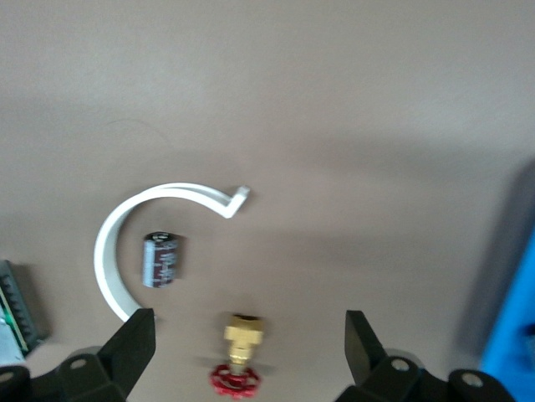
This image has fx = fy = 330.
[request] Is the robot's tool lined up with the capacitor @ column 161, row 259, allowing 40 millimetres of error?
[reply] Nope
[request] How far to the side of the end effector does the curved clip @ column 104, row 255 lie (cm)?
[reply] 14.9 centimetres to the left
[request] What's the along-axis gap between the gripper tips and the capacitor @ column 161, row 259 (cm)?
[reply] 14.3 centimetres
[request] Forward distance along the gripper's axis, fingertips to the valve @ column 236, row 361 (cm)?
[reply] 15.2 centimetres
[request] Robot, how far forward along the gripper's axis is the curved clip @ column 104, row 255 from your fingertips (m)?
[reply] 0.146 metres
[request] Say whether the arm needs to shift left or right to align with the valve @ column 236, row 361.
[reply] Left
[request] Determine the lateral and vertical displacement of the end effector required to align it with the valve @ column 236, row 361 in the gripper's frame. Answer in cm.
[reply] 2.3 centimetres to the left; 11.0 centimetres down
